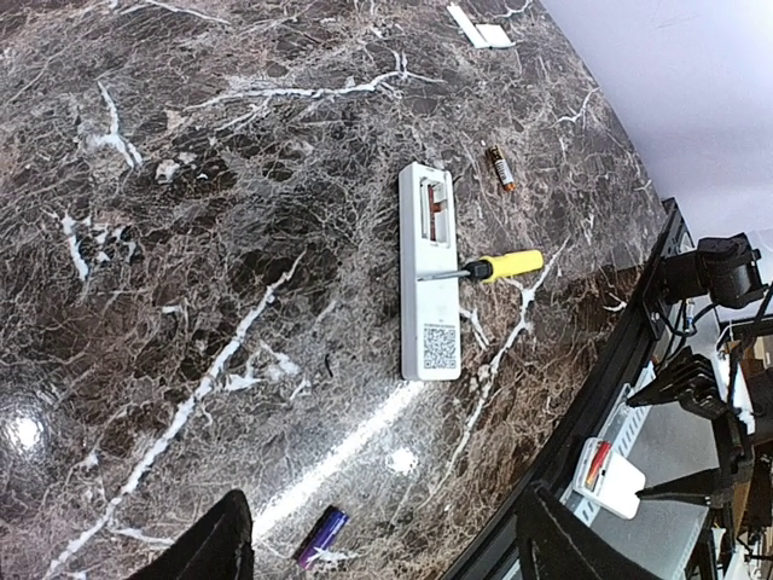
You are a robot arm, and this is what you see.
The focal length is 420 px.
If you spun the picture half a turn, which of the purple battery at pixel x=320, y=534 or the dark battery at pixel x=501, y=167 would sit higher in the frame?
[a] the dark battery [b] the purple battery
b
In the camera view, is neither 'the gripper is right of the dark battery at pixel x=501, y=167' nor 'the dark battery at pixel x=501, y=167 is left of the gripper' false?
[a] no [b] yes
a
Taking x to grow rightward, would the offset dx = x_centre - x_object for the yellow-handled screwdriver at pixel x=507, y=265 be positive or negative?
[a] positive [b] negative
b
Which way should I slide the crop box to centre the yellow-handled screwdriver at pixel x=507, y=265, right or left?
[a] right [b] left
a
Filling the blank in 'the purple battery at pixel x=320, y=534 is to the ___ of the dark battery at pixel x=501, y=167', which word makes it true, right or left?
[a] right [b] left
b
